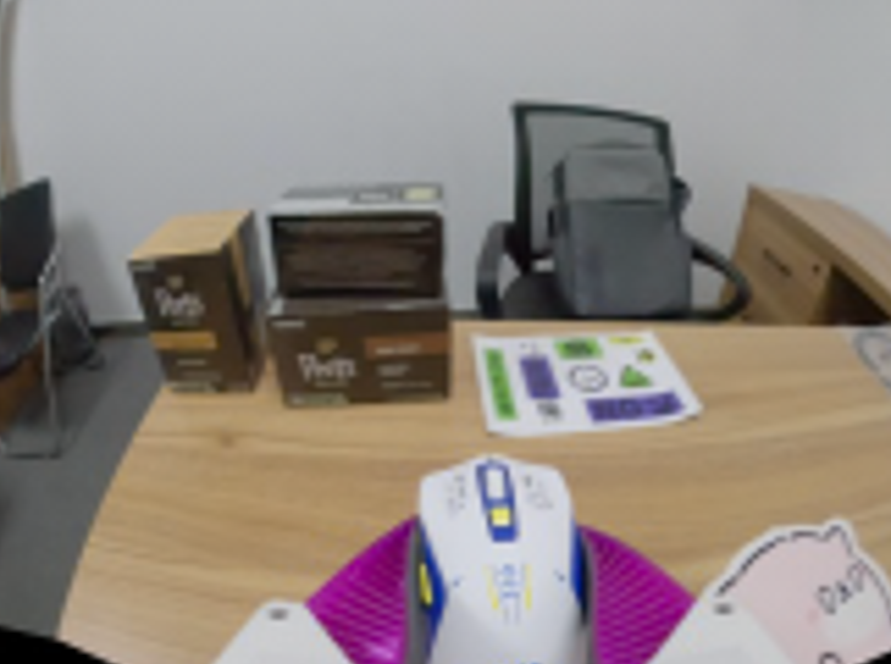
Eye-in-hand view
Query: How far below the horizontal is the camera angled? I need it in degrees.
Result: about 34 degrees
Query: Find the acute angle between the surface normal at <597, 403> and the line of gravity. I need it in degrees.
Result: about 0 degrees
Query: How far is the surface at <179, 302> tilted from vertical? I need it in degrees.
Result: about 0 degrees
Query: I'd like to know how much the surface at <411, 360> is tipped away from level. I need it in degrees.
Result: about 88 degrees
